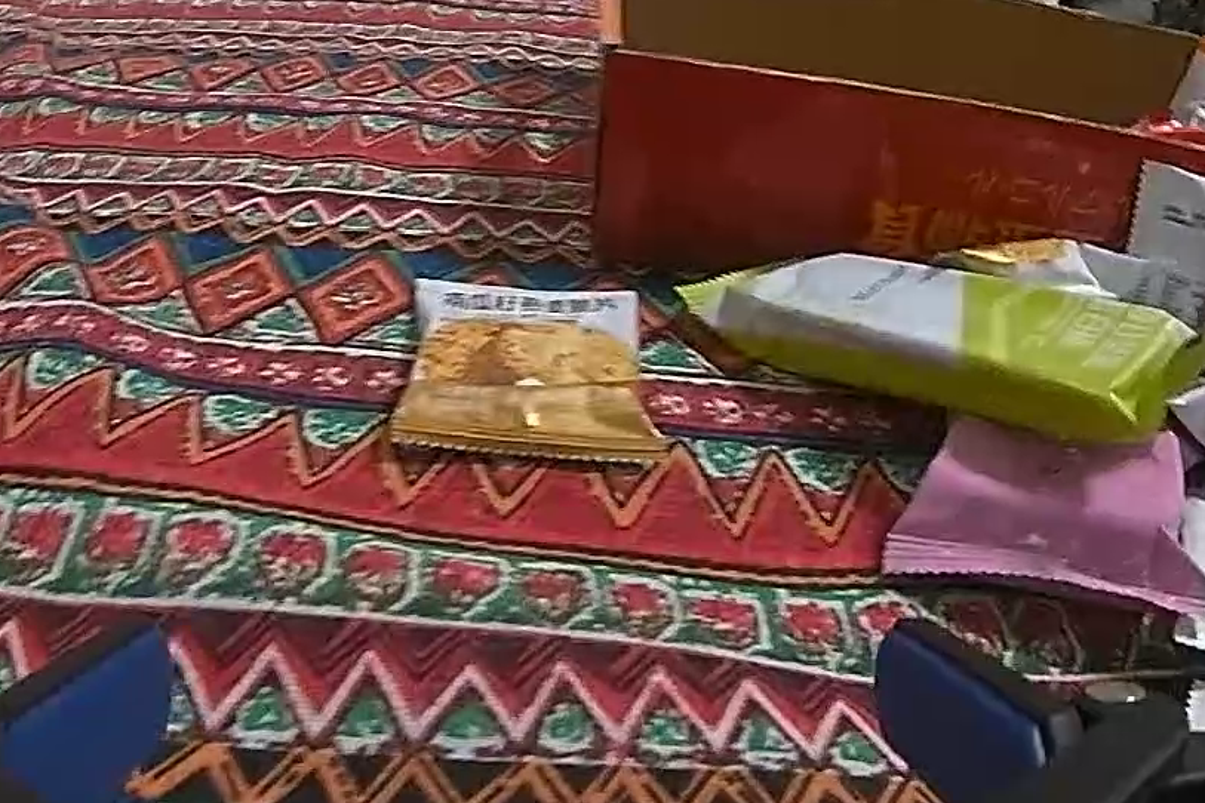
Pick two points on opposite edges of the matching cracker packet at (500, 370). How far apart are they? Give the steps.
Real size ~ 5.5 cm
Edge pixels: (414, 365), (638, 378)
Size in the image = sqrt((638 - 414)**2 + (378 - 365)**2) = 224 px
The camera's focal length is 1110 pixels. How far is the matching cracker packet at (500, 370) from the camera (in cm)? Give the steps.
Distance = focal length * real size / size in the image = 1110 * 5.5 / 224 = 27.3 cm
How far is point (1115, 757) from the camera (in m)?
0.079
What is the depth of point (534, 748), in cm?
18.2
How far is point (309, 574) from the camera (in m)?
0.213
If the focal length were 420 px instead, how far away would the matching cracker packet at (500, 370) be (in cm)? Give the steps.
Distance = focal length * real size / size in the image = 420 * 5.5 / 224 = 10.3 cm
